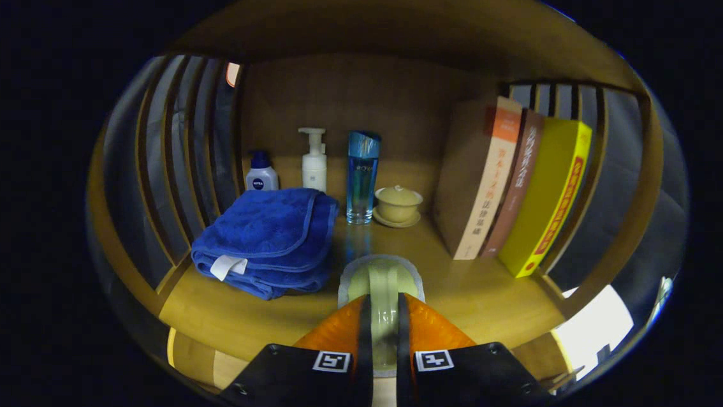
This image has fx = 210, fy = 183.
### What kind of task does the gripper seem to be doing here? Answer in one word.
Tidying

### Judge whether the spot seen at (257, 321) lies more than 100 millimetres away from the camera. True or false?
true

### The spot at pixel (325, 115) is how far from the camera? Roughly is fine.
The spot at pixel (325, 115) is at a depth of 363 millimetres.

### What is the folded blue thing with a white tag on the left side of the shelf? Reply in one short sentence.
It looks like a folded towel.

### Guess how far the spot at pixel (331, 222) is from the lens. Roughly is fine.
The spot at pixel (331, 222) appears at a camera distance of 265 millimetres.

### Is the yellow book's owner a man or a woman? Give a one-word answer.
Unknown

